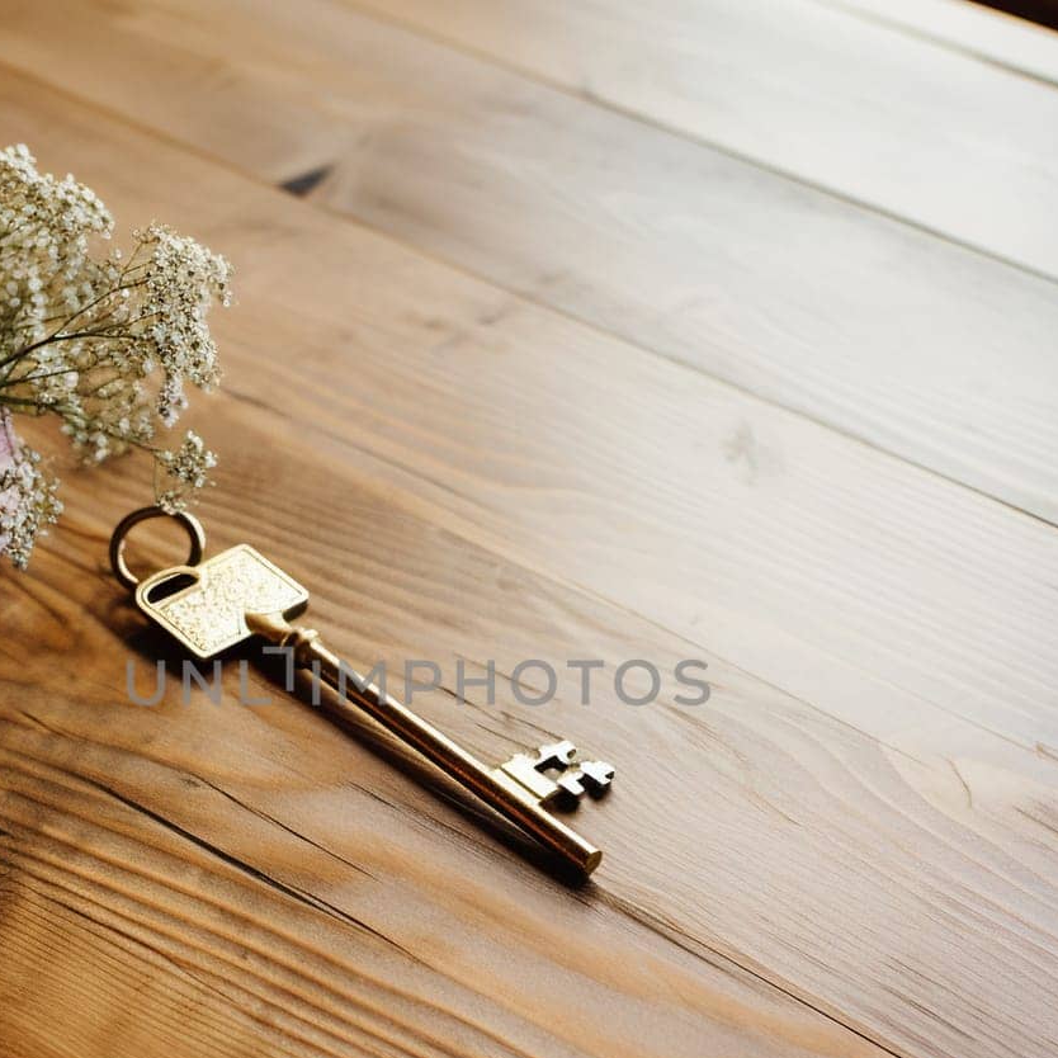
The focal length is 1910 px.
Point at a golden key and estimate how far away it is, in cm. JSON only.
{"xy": [270, 618], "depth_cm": 32.7}
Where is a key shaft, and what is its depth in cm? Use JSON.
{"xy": [430, 742], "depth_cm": 31.1}
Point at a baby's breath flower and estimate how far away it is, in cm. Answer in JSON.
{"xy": [65, 301], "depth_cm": 31.2}
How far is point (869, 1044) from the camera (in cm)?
28.3
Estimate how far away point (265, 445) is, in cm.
36.3
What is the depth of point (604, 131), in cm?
44.6
